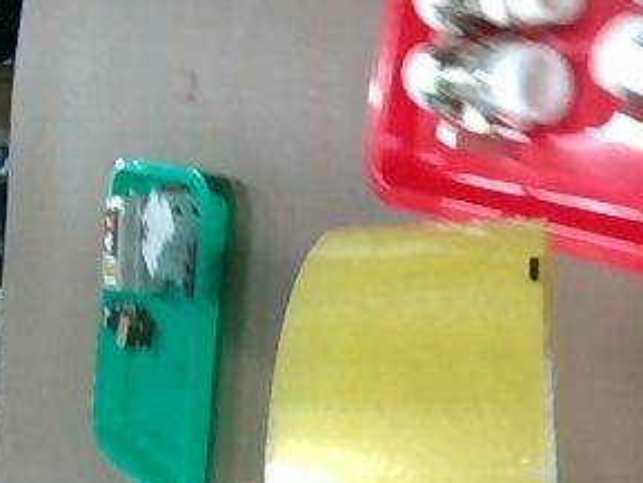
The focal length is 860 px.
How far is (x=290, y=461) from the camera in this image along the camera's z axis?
0.499ft

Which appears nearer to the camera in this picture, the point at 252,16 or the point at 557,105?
the point at 557,105

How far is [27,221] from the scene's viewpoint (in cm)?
141.7

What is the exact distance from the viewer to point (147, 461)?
949mm

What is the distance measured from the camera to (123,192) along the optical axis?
985 mm

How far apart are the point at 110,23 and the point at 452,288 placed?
103.1 centimetres

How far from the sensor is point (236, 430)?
2.646 feet

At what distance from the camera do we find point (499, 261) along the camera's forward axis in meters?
0.16

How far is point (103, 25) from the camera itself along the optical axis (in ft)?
3.71

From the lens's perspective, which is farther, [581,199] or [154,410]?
[154,410]

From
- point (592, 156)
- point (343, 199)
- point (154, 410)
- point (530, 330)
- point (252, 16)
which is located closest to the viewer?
point (530, 330)

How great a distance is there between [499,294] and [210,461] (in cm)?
73.6

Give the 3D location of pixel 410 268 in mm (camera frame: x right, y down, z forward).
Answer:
(18, 5, 168)

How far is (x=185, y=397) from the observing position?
893 mm

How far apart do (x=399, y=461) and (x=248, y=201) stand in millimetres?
658

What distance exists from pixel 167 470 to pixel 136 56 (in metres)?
0.47

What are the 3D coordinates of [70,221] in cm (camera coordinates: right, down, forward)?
(-33.1, -2.7, 123.4)

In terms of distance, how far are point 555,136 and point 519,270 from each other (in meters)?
0.33

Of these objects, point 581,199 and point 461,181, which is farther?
point 461,181

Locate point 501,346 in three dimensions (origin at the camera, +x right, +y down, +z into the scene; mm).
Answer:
(31, 18, 148)

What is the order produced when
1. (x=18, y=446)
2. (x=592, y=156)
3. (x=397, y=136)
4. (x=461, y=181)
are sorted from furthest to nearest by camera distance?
(x=18, y=446), (x=397, y=136), (x=461, y=181), (x=592, y=156)

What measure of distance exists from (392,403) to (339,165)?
1.728 ft

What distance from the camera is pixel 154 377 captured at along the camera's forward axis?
962 mm
